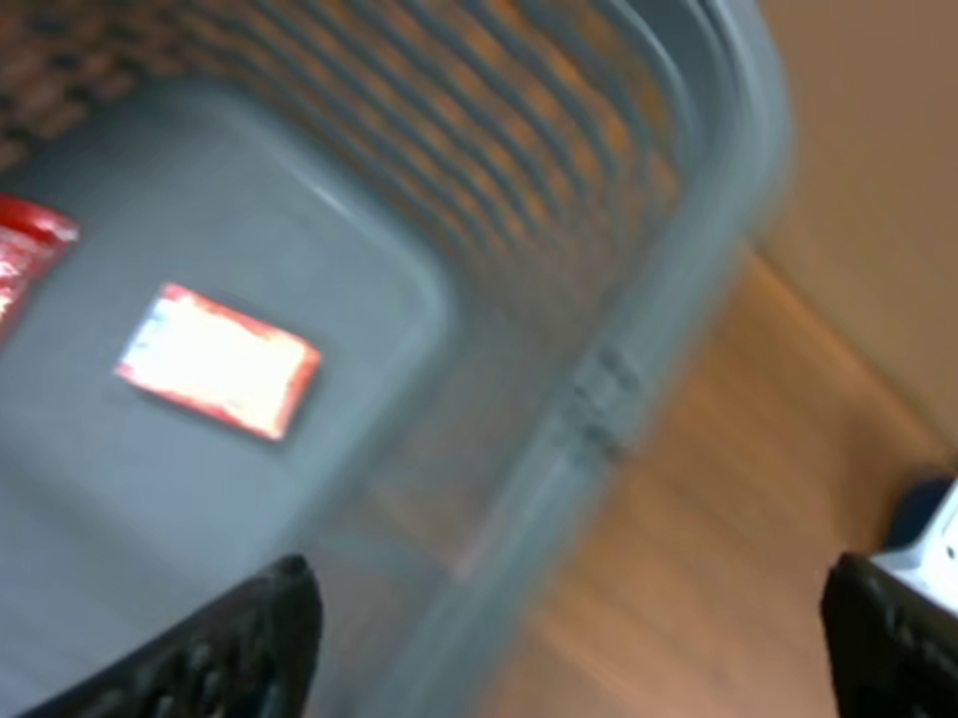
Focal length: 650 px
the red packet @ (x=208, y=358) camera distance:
347 millimeters
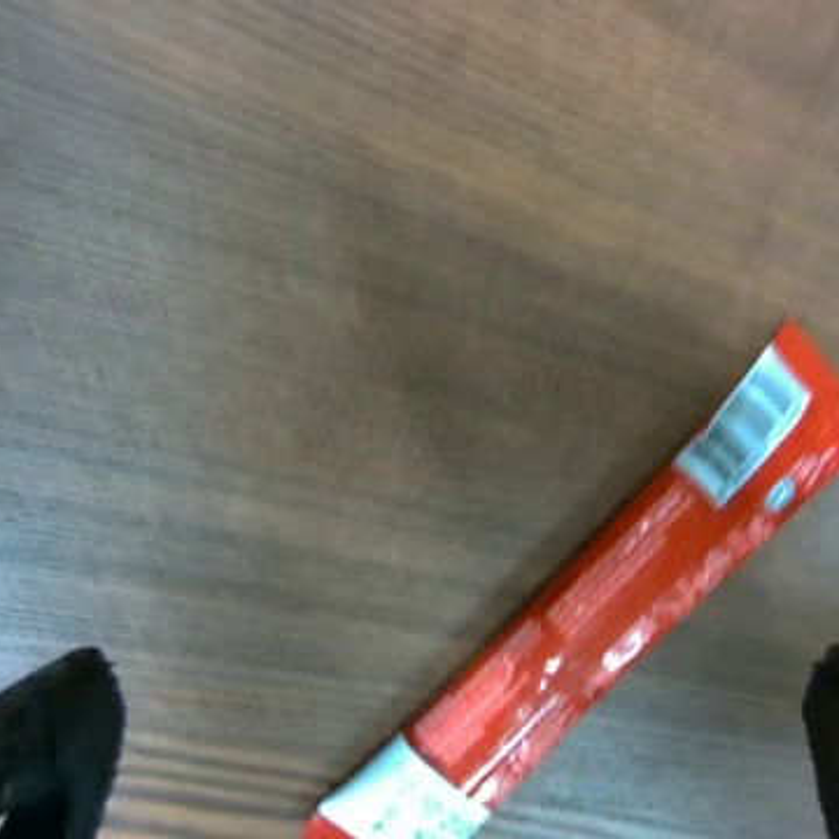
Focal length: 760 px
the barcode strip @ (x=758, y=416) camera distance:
163 millimeters
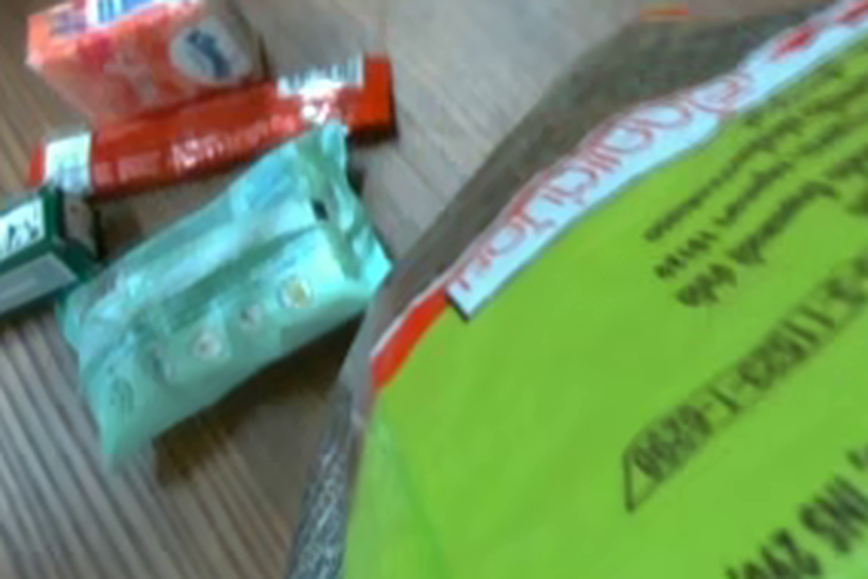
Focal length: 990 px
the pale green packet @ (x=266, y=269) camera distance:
330 millimeters
